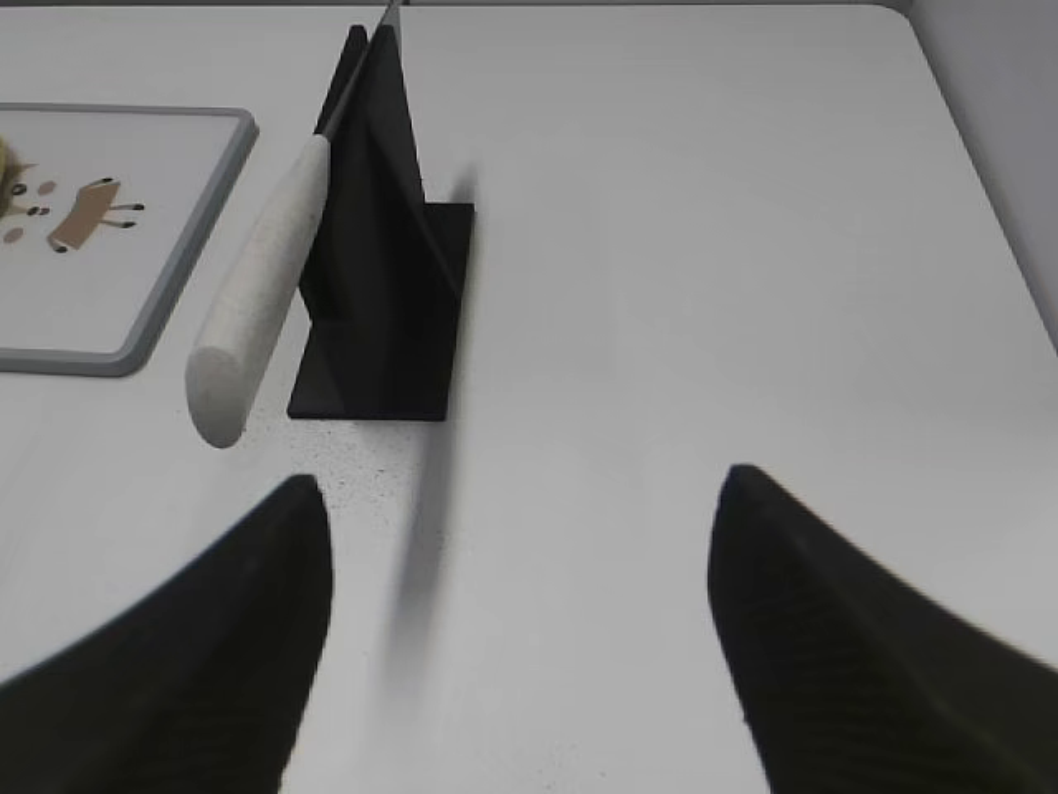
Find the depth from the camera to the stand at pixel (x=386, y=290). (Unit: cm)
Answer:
around 39.0 cm
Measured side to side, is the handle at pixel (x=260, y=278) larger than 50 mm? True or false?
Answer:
false
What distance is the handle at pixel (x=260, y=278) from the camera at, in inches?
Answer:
around 9.9 in
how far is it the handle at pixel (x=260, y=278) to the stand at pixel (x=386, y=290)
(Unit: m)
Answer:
around 0.139 m
